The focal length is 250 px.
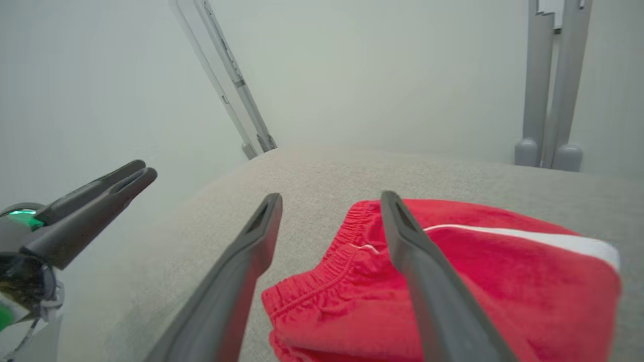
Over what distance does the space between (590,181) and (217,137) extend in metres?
1.12

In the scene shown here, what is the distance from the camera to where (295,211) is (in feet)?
1.00

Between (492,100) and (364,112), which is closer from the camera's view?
(492,100)

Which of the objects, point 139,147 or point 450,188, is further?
point 139,147

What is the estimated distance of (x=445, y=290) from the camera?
64 millimetres

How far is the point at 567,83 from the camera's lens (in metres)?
0.39

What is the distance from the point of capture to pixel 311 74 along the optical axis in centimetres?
77.5

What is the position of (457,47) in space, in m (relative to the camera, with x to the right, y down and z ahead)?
(0.267, -0.265, 0.481)

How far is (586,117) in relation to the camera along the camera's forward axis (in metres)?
0.40

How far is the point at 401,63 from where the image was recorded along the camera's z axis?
0.57 metres

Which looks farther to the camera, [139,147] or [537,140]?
[139,147]

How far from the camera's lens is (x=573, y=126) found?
1.369 ft

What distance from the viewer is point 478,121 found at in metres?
0.53

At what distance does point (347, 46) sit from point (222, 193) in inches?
19.33

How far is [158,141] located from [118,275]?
67.4cm

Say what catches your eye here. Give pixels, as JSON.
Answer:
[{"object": "garment", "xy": [478, 281]}]

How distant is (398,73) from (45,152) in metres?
0.94

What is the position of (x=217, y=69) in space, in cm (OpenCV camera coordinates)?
(-42.9, -45.9, 101.2)
